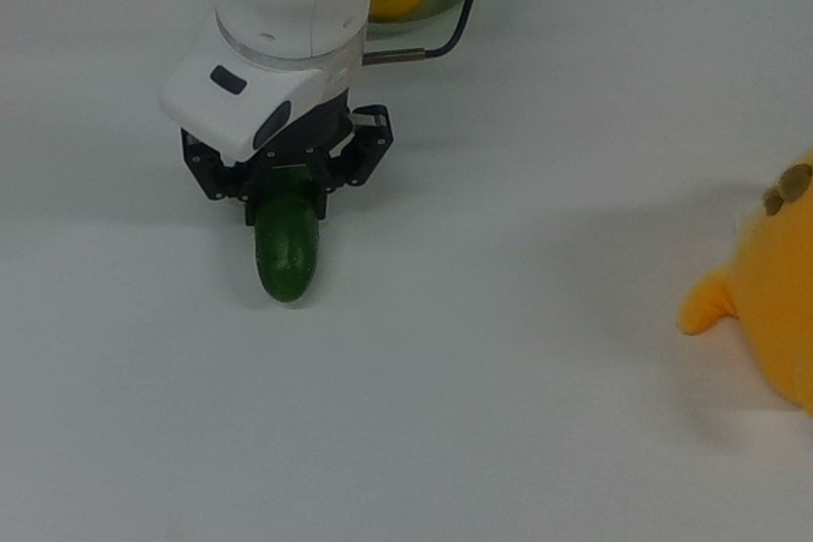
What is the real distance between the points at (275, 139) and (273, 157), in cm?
4.5
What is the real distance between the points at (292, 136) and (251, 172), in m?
0.075
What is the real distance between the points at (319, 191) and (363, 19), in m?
0.202
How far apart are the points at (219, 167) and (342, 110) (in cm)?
12.5
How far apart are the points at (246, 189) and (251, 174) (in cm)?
2.8
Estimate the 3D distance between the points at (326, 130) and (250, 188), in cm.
10.1
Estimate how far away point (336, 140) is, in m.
0.818
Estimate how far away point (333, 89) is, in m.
0.722
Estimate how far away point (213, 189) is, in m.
0.853
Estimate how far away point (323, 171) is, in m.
0.838
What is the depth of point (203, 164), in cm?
82.5
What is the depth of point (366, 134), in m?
0.829
